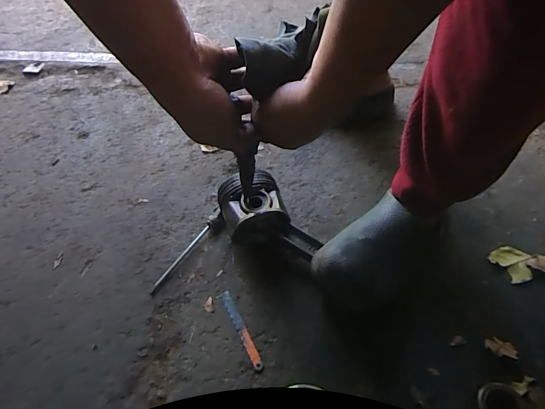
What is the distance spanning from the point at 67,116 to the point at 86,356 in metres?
0.579

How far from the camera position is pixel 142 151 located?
28.41 inches

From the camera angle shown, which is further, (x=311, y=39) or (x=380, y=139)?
(x=380, y=139)

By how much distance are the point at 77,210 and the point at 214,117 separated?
0.462m

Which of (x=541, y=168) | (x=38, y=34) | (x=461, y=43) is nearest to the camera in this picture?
(x=461, y=43)

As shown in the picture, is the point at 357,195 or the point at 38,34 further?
the point at 38,34

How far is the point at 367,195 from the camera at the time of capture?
0.593 metres

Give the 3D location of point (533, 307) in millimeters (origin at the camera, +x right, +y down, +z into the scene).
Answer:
(346, 136, 444)

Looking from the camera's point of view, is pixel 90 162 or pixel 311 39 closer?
pixel 311 39

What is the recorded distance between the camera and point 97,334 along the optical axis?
49.5 cm

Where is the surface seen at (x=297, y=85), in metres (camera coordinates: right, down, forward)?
(0.022, -0.102, 0.298)

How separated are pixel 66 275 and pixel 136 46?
1.432 feet

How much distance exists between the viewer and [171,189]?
647mm

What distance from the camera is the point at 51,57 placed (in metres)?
1.001

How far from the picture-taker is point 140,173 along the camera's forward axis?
684mm

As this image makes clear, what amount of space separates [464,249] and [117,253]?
54.1 cm

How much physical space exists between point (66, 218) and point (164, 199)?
0.176 meters

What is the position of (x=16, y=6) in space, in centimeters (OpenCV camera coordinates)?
(-91.5, -71.0, 128.2)

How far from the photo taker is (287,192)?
24.12 inches

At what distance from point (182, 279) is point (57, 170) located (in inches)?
15.33

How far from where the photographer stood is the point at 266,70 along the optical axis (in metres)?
0.302

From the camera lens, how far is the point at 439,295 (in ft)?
1.533

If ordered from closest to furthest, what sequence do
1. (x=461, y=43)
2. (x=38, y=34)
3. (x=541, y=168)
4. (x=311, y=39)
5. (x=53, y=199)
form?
1. (x=461, y=43)
2. (x=311, y=39)
3. (x=541, y=168)
4. (x=53, y=199)
5. (x=38, y=34)
